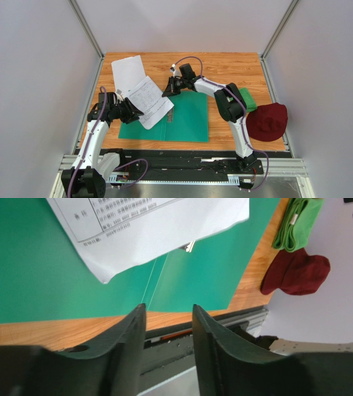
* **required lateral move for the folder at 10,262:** left
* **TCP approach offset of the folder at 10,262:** 2 inches
